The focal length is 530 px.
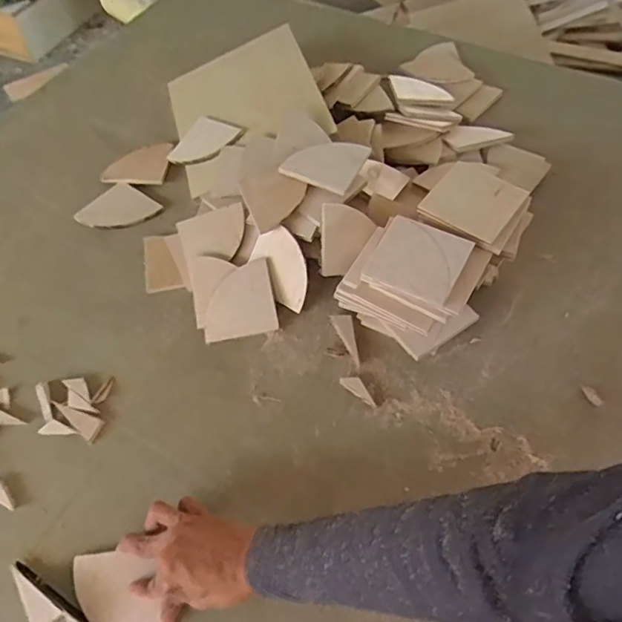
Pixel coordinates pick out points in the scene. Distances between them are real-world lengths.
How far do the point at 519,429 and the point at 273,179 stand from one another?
1.487 feet

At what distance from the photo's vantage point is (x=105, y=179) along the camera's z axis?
86.6cm

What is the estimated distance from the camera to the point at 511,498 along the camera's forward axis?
0.350 meters

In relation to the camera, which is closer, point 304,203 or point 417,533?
point 417,533

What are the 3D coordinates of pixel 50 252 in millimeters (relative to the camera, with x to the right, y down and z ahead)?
(-382, -86, 783)

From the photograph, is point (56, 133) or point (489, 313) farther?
point (56, 133)

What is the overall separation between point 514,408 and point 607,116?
21.90 inches

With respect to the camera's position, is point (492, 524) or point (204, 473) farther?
point (204, 473)

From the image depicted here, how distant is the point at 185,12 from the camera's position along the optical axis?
3.772ft

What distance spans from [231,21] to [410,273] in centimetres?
82.4

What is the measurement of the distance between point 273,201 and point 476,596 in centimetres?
52.9

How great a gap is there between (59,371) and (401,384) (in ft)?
1.440

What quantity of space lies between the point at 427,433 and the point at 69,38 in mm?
2460

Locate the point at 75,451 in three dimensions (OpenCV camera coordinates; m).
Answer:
(-0.278, 0.166, 0.630)

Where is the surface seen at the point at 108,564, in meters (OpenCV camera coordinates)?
(-0.207, 0.260, 0.547)

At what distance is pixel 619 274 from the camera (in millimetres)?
738

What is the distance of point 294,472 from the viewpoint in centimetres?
61.1

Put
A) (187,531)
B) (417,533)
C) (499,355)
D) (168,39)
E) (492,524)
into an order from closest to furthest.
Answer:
(492,524), (417,533), (187,531), (499,355), (168,39)

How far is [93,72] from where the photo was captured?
1017 millimetres

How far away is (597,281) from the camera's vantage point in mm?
734

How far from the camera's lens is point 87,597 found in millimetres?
535

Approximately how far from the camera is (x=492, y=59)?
1.025 m

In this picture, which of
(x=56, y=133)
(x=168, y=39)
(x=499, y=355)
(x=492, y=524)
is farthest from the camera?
(x=168, y=39)
